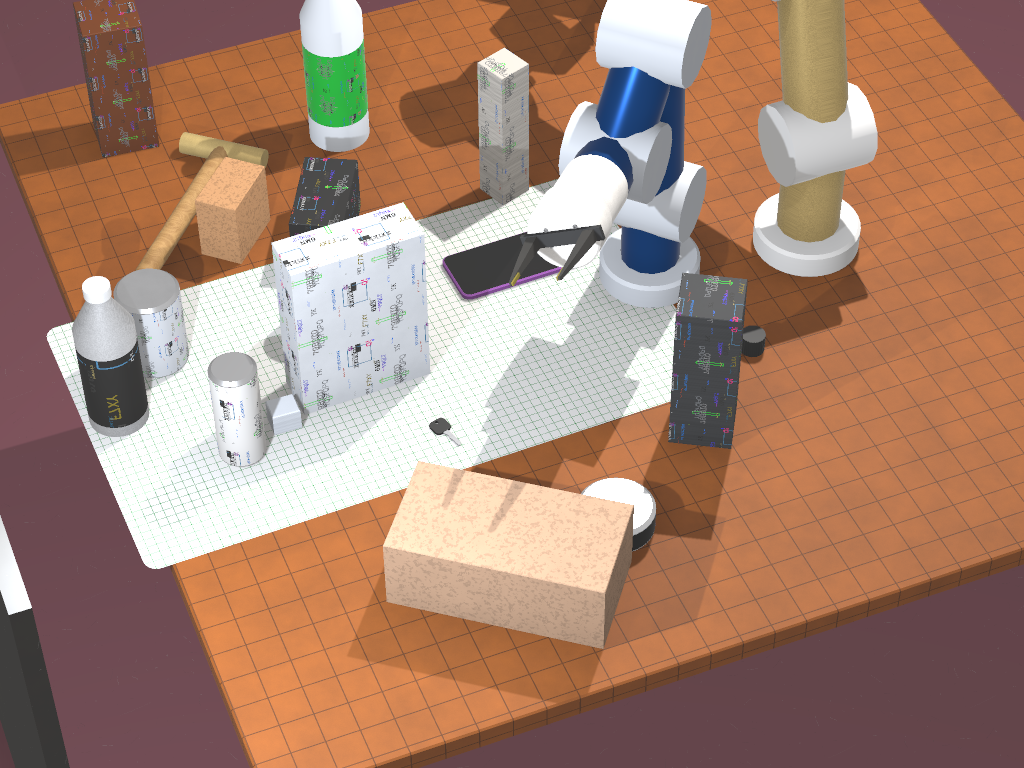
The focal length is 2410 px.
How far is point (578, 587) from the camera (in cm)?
242.5
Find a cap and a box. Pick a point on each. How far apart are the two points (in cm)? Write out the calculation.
Cap: pixel (753, 341), depth ≈ 276.4 cm
Box: pixel (509, 554), depth ≈ 245.5 cm
Difference across the image ≈ 35.7 cm
Depth difference = 276.4 - 245.5 = 30.9 cm
Total distance = √(difference across the image² + depth difference²) = √(35.7² + 30.9²) = 47.2 cm
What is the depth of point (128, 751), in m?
3.303
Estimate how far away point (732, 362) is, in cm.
258.1
